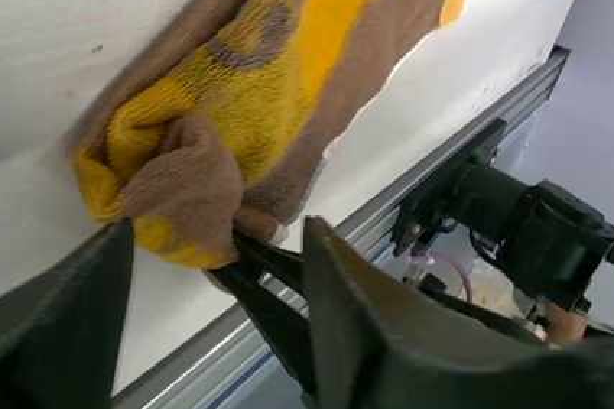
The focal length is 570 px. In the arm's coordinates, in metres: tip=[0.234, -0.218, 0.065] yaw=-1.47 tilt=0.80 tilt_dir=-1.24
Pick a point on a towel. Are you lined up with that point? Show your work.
Towel: at (204, 143)
Going straight down, the gripper lands at: (102, 128)
Gap right in the image ≈ 0.024 m
Gap up in the image ≈ -0.008 m
Image right, in the arm's axes = (cos(yaw), sin(yaw)) = (cos(-1.47), sin(-1.47)) = (0.101, -0.995)
Image up, in the arm's axes = (-sin(yaw), cos(yaw)) = (0.995, 0.101)
Move = gap right × image right + gap up × image up = 0.024 × (0.101, -0.995) + (-0.008) × (0.995, 0.101) = (-0.006, -0.025) m
Target = tip + move = (0.234, -0.218) + (-0.006, -0.025) = (0.228, -0.243) m
Length of the move = √((-0.006)² + (-0.025)²) = 0.026 m
Lined up (within 0.02 m)? 0.026 ≥ 0.02, so no
